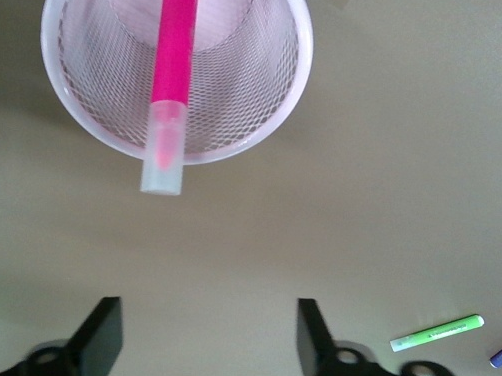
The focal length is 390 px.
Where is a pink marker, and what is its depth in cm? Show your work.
Position in the image: (172, 77)
Opposite edges: (156, 63), (190, 66)
Size in pixels = sqrt((190 - 156)^2 + (66 - 63)^2) = 34 px
Real size: about 1.4 cm
Depth = focal length * real size / size in pixels = 390 * 1.4 / 34 = 16.1 cm
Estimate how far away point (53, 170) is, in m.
0.28
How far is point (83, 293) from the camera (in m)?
0.40
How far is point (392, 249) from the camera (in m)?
0.41
